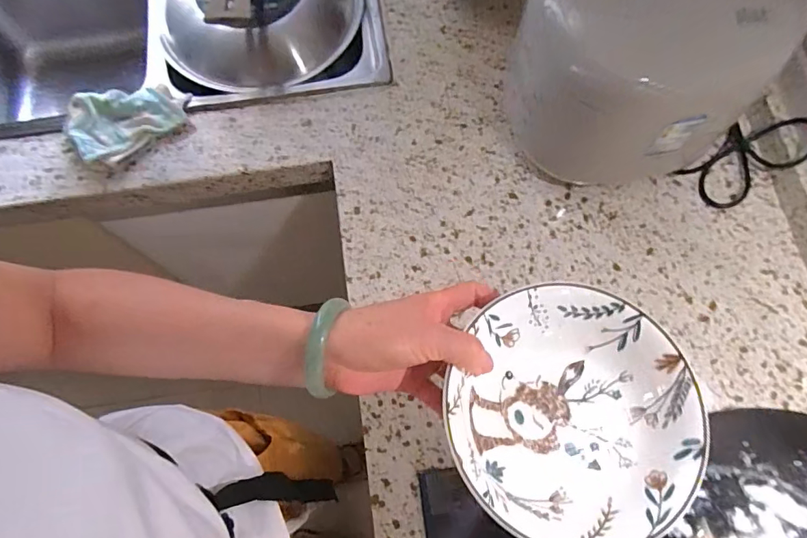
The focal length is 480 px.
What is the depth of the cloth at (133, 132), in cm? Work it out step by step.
Endpoints: (65, 136), (189, 123)
Real span ≈ 17.3 cm
Span in the image = √((189 - 65)² + (136 - 123)²) = 125 px
Distance from the camera = focal length × real span / span in the image = 480 × 17.3 / 125 = 66.4 cm
